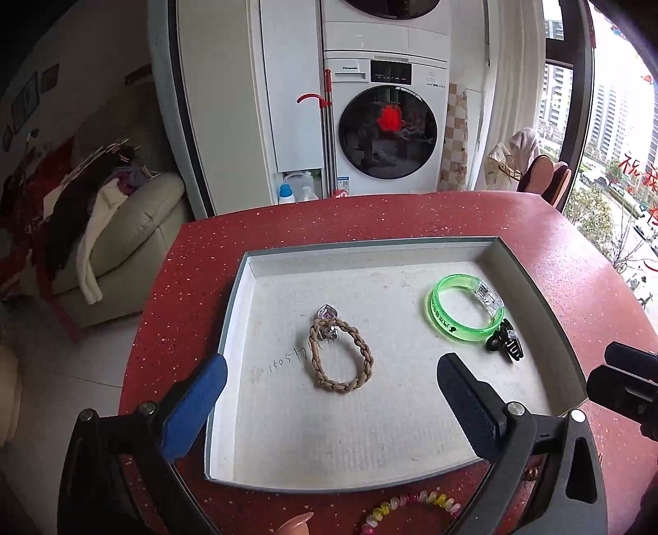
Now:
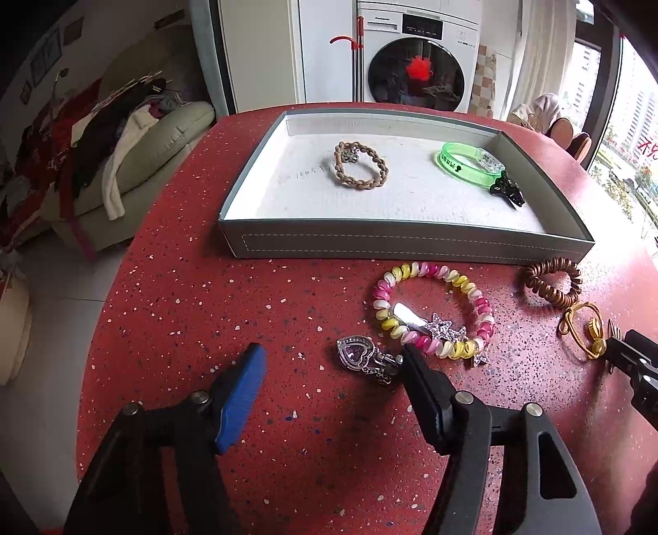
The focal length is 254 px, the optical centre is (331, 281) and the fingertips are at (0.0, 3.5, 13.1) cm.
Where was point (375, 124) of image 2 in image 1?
[354, 258]
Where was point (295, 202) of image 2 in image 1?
[273, 421]
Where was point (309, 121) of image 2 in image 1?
[277, 262]
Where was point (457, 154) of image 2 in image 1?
[449, 288]
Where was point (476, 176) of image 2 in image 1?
[472, 334]
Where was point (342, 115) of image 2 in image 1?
[315, 253]
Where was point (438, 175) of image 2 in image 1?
[428, 341]
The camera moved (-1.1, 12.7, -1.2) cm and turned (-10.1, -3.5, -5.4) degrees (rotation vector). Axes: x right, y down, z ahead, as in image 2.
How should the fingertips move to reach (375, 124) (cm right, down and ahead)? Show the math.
Same point in image 1: (354, 258)
Lens distortion: too large to triangulate
Estimated depth ≈ 26.5 cm
Right of the camera ≈ 5.4 cm
Down from the camera ≈ -19.2 cm
From the fingertips = (right, down, depth) − fingertips = (5.4, -19.2, 26.5) − (0.0, 3.5, 13.1) = (5.4, -22.7, 13.4) cm
Is that point where the fingertips would close? no
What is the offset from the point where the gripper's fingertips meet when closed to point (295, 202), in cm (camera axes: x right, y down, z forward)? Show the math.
Same point in image 1: (273, 421)
Lens distortion: too large to triangulate
Estimated depth ≈ 19.5 cm
Right of the camera ≈ -2.9 cm
Down from the camera ≈ -6.3 cm
From the fingertips = (right, down, depth) − fingertips = (-2.9, -6.3, 19.5) − (0.0, 3.5, 13.1) = (-2.9, -9.8, 6.4) cm
Is that point where the fingertips would close? no
